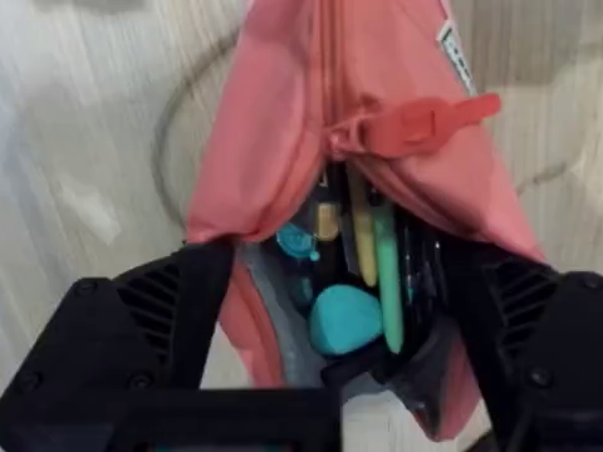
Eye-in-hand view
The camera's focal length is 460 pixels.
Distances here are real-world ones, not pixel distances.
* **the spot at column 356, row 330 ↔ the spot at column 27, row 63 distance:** 8 inches
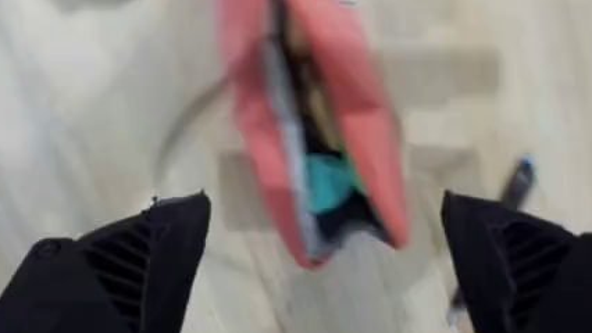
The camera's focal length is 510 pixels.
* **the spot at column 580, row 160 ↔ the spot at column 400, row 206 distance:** 7 inches
